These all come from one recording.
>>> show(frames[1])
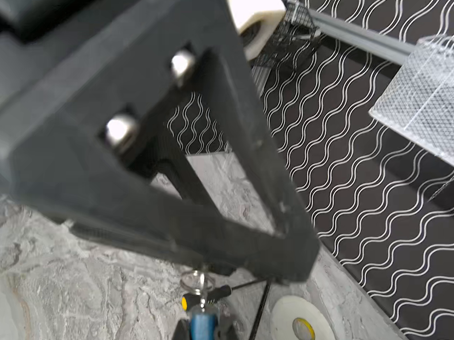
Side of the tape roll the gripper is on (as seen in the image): left
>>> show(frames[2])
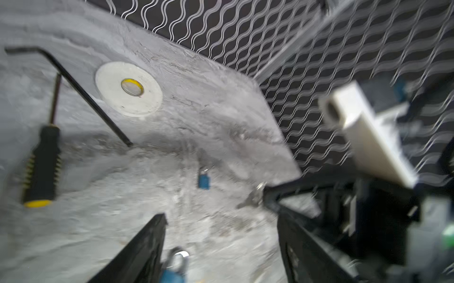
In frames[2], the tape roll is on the left.
